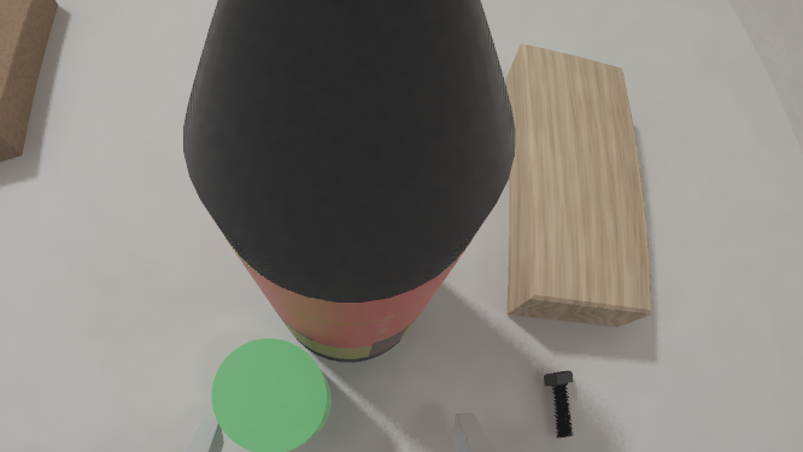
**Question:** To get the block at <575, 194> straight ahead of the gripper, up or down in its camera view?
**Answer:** Up from the camera's view.

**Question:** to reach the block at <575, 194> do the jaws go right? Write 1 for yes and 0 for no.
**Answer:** 1

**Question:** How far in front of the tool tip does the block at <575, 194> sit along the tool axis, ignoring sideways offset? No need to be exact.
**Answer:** About 4 cm, forward only.

